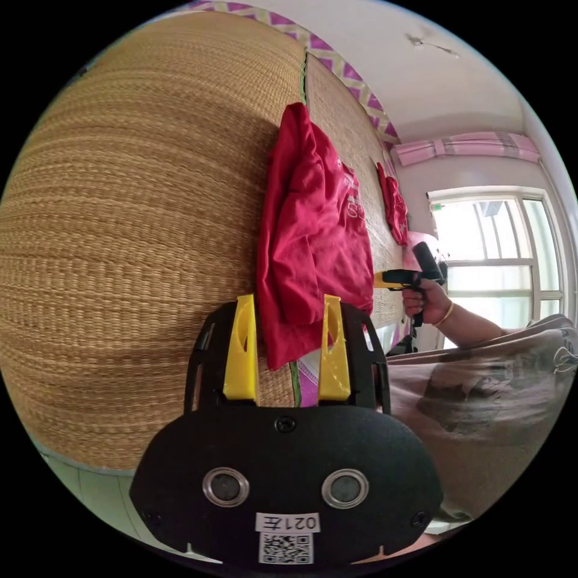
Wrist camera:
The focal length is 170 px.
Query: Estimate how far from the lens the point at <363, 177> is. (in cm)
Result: 44.2
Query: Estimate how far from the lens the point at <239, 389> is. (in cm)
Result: 6.2
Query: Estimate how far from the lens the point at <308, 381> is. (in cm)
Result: 21.7
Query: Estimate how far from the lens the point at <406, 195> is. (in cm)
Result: 120.8
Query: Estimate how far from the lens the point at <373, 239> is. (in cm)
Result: 44.5
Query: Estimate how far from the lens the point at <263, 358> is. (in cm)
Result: 16.4
